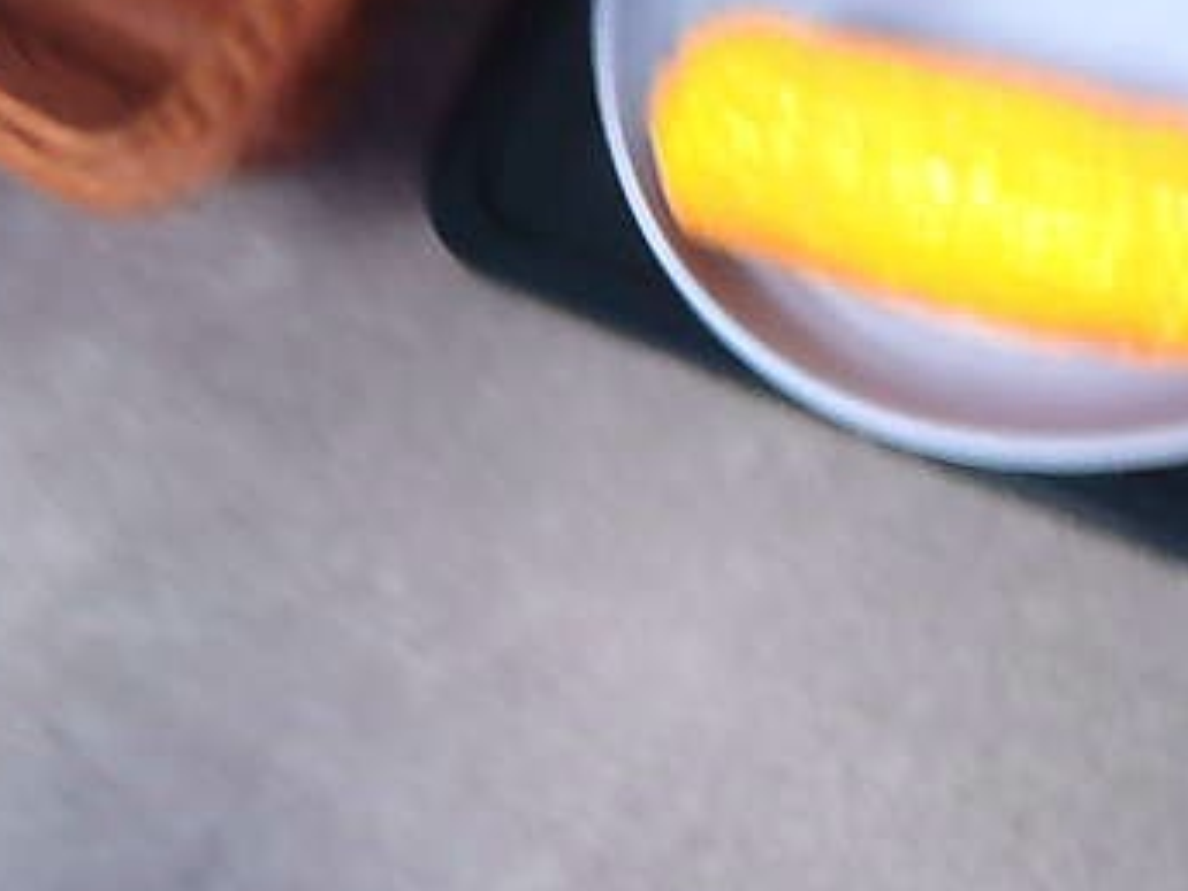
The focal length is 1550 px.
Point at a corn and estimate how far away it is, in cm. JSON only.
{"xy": [1023, 198], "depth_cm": 26.1}
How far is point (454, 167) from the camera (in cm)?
34.6
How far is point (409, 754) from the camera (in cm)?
32.9
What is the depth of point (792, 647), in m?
0.31
